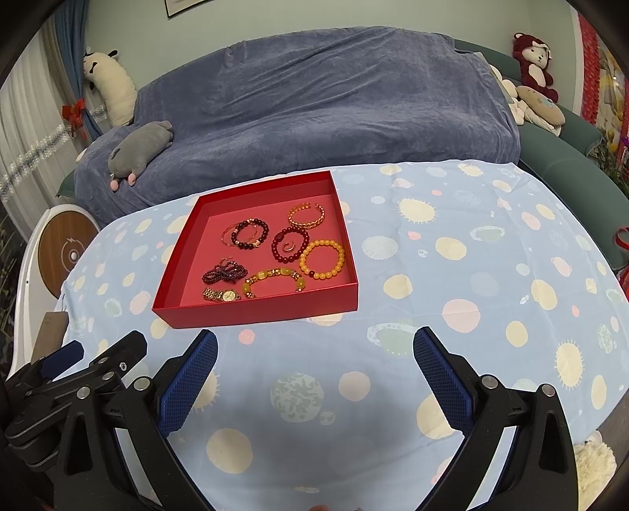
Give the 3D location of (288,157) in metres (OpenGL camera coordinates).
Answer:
(-0.103, 0.401, -0.851)

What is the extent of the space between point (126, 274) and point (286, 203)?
13.54 inches

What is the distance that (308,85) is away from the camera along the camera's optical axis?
3.209ft

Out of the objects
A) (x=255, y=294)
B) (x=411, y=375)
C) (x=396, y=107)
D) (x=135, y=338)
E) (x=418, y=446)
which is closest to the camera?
(x=135, y=338)

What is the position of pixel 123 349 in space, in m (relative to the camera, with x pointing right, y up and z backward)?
(-0.115, -0.051, -0.106)

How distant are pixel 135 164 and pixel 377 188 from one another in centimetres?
113.0

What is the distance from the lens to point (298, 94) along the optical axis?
99.5 cm

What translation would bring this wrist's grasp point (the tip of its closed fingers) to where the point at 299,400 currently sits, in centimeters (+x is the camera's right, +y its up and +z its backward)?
(-1.7, -9.3, -7.7)

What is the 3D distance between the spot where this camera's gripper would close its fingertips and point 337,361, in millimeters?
118

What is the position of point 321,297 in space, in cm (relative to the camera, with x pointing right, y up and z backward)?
(0.6, -3.2, -23.9)

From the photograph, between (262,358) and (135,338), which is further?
(262,358)

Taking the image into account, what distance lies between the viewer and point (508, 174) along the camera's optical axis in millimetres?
425

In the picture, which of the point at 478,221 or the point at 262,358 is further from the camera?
the point at 478,221

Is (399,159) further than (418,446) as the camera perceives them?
Yes

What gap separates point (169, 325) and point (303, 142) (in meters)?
0.79

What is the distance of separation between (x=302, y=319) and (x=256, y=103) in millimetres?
1201

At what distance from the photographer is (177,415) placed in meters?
0.06

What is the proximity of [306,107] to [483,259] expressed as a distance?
3.495 ft

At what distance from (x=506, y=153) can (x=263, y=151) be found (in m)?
1.09

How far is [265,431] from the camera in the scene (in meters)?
0.19

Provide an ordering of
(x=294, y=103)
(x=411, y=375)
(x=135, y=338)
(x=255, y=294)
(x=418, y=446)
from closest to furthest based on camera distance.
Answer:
(x=135, y=338)
(x=418, y=446)
(x=411, y=375)
(x=255, y=294)
(x=294, y=103)

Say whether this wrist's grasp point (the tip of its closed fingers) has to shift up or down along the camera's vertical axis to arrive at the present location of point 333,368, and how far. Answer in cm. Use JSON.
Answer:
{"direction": "down", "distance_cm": 6.6}

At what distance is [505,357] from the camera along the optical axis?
0.626 feet

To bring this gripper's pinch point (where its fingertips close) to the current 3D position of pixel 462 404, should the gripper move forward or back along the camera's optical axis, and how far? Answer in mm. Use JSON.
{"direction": "back", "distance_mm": 70}

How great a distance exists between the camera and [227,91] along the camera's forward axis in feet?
3.35

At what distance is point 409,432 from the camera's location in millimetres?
170

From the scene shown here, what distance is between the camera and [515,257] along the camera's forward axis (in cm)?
27.3
